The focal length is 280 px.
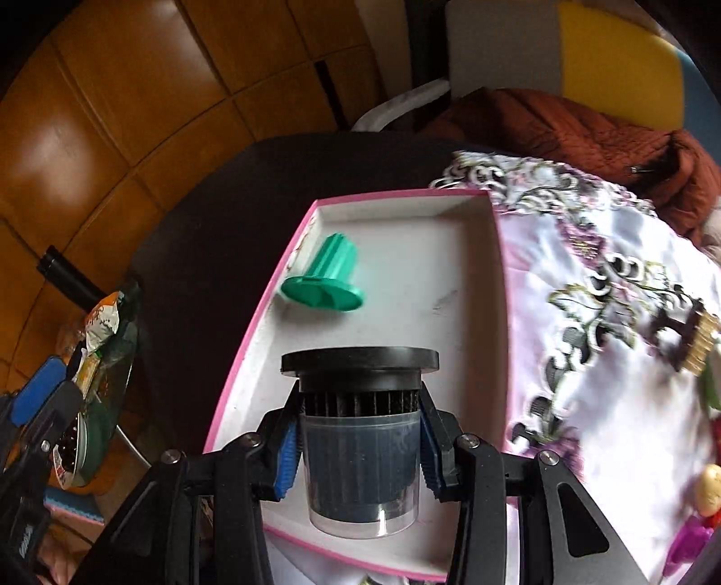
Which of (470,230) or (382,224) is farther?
(382,224)

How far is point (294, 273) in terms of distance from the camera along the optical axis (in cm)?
26.0

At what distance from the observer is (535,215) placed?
0.224m

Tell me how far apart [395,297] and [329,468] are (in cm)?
16.0

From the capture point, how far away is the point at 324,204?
28.6cm

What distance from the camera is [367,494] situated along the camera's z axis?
2.99 inches

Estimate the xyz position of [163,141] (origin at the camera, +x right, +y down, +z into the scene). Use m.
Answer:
(-0.568, -0.507, 0.537)

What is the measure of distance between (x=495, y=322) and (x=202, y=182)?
77.0 cm

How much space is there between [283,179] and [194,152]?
1.674 feet

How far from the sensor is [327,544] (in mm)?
133

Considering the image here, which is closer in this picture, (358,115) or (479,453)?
(479,453)

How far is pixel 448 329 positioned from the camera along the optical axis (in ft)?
0.632

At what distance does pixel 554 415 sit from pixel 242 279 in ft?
1.082

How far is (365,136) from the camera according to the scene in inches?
17.03

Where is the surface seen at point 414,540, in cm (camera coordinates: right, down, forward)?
(3.3, 13.5, 12.3)

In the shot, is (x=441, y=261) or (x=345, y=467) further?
(x=441, y=261)

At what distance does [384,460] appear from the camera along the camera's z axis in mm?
78

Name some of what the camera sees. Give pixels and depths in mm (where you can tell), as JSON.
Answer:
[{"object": "pink-rimmed tray", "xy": [500, 288], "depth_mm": 174}, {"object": "embroidered cloth", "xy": [608, 359]}, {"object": "black ribbed cap", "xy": [361, 454], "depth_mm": 77}]
